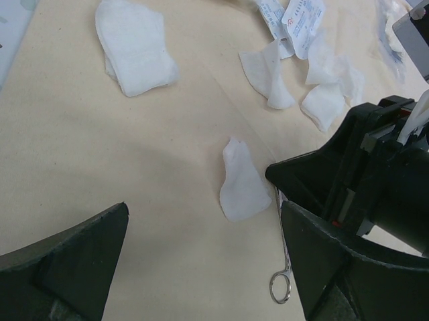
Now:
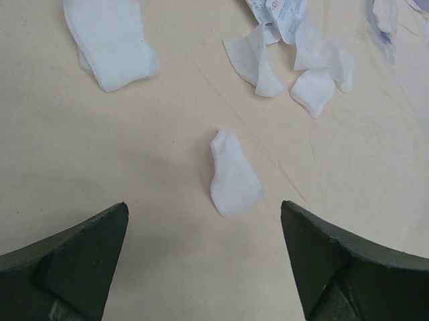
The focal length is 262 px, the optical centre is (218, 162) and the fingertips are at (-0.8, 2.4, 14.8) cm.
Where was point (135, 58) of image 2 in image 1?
[156, 66]
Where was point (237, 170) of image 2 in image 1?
[246, 178]
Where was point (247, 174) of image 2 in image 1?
[255, 182]
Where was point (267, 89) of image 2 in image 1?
[279, 102]
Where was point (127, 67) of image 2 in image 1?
[149, 75]
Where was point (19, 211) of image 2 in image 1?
[42, 204]
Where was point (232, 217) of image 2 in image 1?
[239, 222]
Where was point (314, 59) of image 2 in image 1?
[325, 74]
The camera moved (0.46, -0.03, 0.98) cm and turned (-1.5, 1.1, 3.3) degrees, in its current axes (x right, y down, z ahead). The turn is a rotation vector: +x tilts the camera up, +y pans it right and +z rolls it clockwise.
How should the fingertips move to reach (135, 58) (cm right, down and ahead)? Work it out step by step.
In image 1: (156, 66)
Lens distortion: small
Without the rotation = (156, 66) rotated by (1.5, -1.1, -3.3) degrees = (144, 62)
Disparity in x = 144 − 135 = 9 px, too small to triangulate
Depth by eye ≈ 19.5 cm
Right of the camera = (x − centre x) × depth ÷ focal length = (135 − 218) × 19.5 ÷ 262 = -6.2 cm
Down from the camera = (y − centre y) × depth ÷ focal length = (58 − 162) × 19.5 ÷ 262 = -7.7 cm
From the fingertips = (right, down, depth) − fingertips = (-6.2, -7.7, 19.5) − (-0.8, 2.4, 14.8) = (-5.4, -10.1, 4.7) cm
Is that point where the fingertips would close? no
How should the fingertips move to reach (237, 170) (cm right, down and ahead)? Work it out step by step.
In image 1: (246, 178)
Lens distortion: small
Without the rotation = (246, 178) rotated by (1.5, -1.1, -3.3) degrees = (242, 170)
Disparity in x = 242 − 237 = 5 px, too small to triangulate
Depth by eye ≈ 22.7 cm
Right of the camera = (x − centre x) × depth ÷ focal length = (237 − 218) × 22.7 ÷ 262 = 1.6 cm
Down from the camera = (y − centre y) × depth ÷ focal length = (170 − 162) × 22.7 ÷ 262 = 0.7 cm
From the fingertips = (right, down, depth) − fingertips = (1.6, 0.7, 22.7) − (-0.8, 2.4, 14.8) = (2.4, -1.7, 7.9) cm
Is that point where the fingertips would close? no
